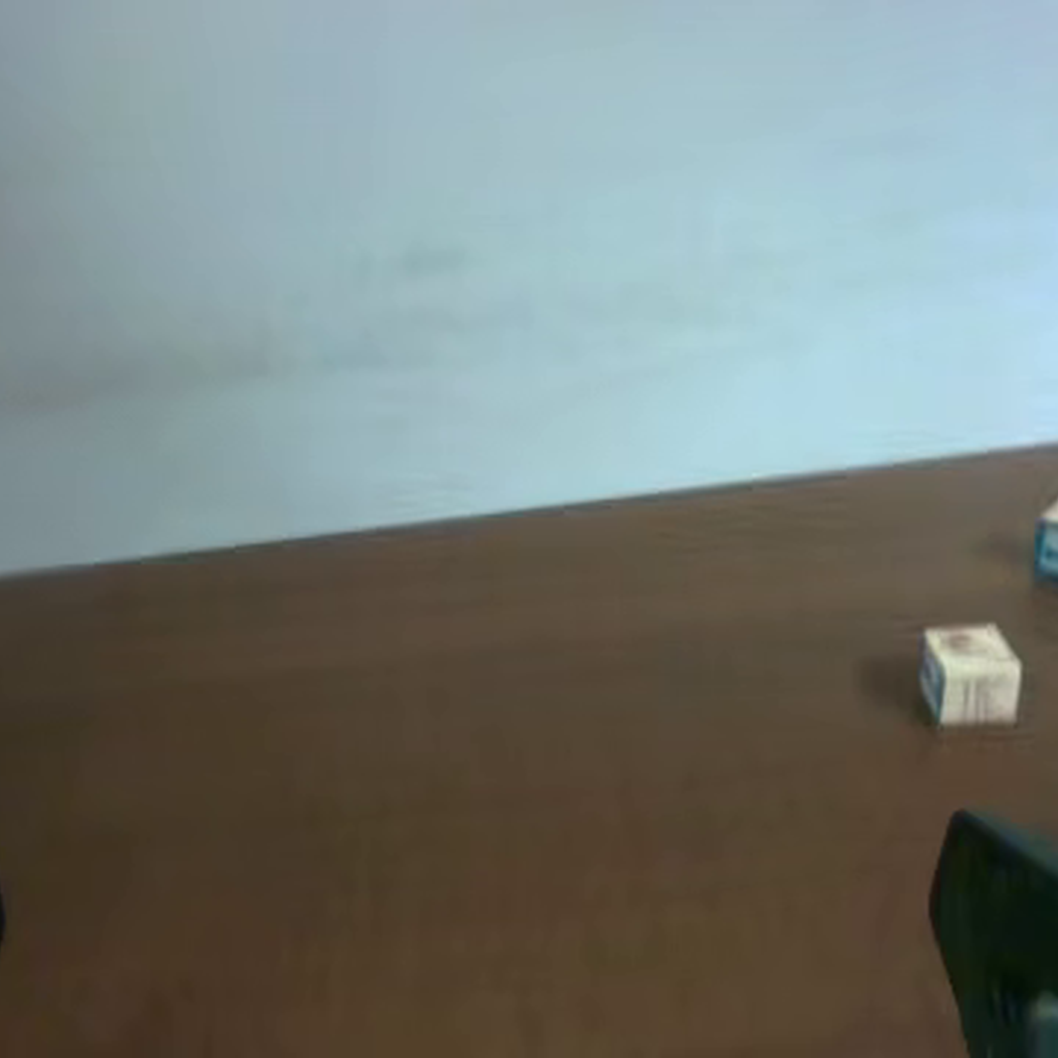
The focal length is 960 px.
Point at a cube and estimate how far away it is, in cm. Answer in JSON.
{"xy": [971, 662], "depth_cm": 40.0}
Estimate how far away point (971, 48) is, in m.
0.50
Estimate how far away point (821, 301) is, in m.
0.57
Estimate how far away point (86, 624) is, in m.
0.59
